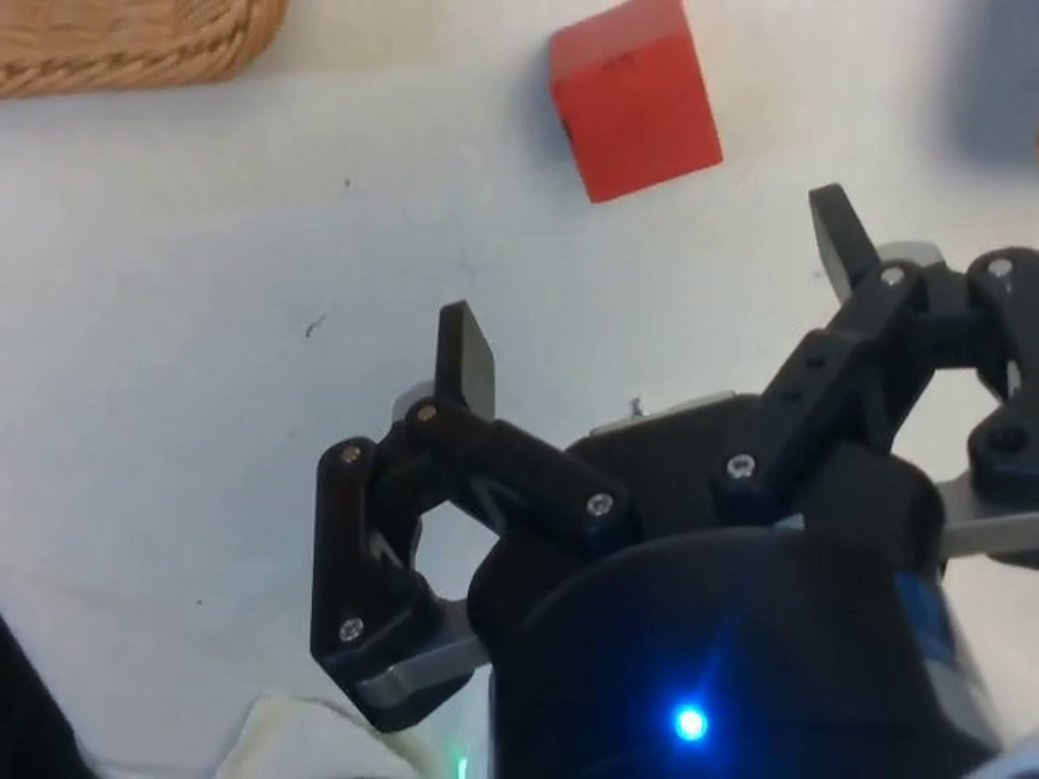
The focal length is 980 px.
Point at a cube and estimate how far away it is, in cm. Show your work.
Position in the image: (635, 98)
Opposite edges: (560, 120), (700, 73)
Span in the image = sqrt((700 - 560)^2 + (120 - 73)^2) = 148 px
Actual span: about 4.8 cm
Depth = focal length * actual span / span in the image = 980 * 4.8 / 148 = 31.8 cm
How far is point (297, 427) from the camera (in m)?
0.491
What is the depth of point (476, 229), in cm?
41.9
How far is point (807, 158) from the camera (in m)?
0.395
